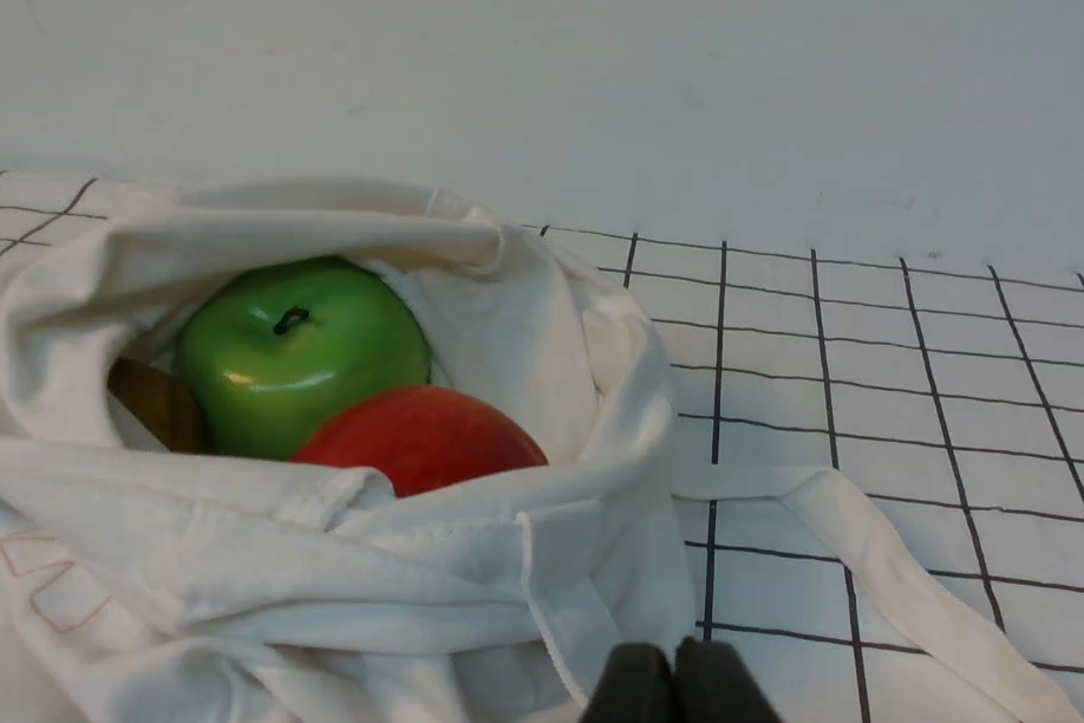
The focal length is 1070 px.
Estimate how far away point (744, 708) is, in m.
0.098
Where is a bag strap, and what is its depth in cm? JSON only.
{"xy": [965, 642], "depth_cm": 34.3}
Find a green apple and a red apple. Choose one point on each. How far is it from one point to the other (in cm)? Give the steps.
Green apple: pixel (304, 340), depth ≈ 33.9 cm
Red apple: pixel (419, 432), depth ≈ 28.9 cm
Offset in the image plane ≈ 5.5 cm
Depth offset = 33.9 − 28.9 = 5.0 cm
Straight-line distance = √(offset in the image plane² + depth offset²) = √(5.5² + 5.0²) = 7.4 cm
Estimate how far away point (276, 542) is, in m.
0.245
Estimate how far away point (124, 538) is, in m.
0.250
